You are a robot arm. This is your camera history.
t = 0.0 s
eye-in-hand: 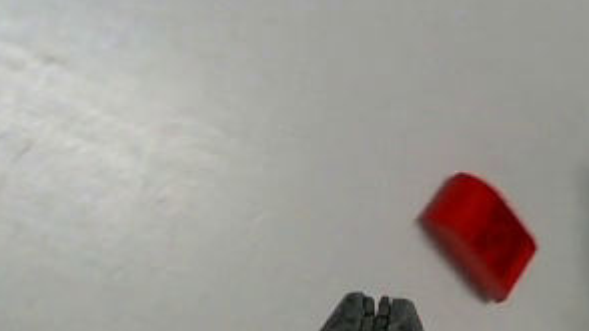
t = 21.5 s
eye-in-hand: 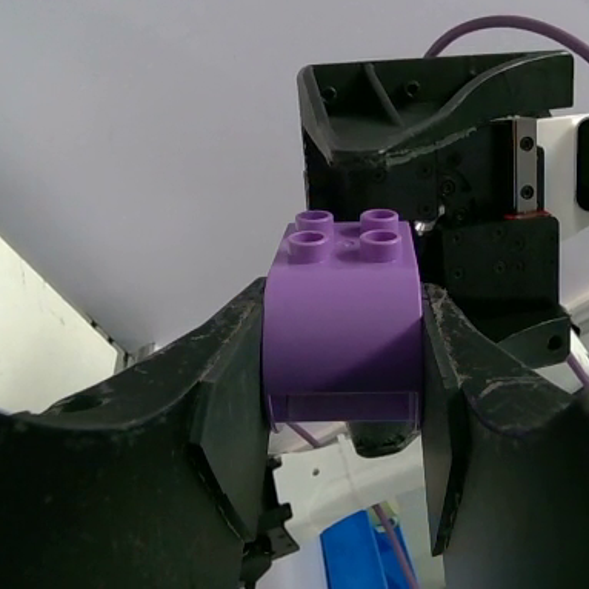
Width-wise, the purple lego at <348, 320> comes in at 3 centimetres.
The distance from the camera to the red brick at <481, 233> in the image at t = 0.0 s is 38 centimetres.
